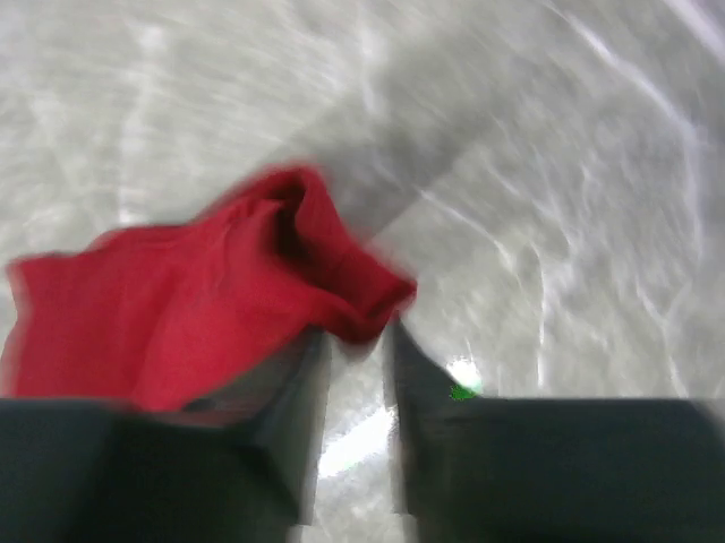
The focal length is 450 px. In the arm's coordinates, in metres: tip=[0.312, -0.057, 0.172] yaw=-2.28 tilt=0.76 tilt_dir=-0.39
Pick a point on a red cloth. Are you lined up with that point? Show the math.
Red cloth: at (150, 317)
Where the gripper would land if it went straight down: (435, 260)
Offset right in the picture ≈ -0.204 m
Offset up in the picture ≈ -0.045 m
Picture right, in the arm's axes = (cos(yaw), sin(yaw)) = (cos(-2.28), sin(-2.28)) = (-0.651, -0.759)
Picture up, in the arm's axes = (-sin(yaw), cos(yaw)) = (0.759, -0.651)
Move = offset right * picture right + offset up * picture up = -0.204 * (-0.651, -0.759) + (-0.045) * (0.759, -0.651) = (0.099, 0.184) m
Target = tip + move = (0.312, -0.057) + (0.099, 0.184) = (0.411, 0.127) m
Length of the move = sqrt(0.099^2 + 0.184^2) = 0.209 m
Lined up (within 0.02 m)? 0.209 >= 0.02, so no
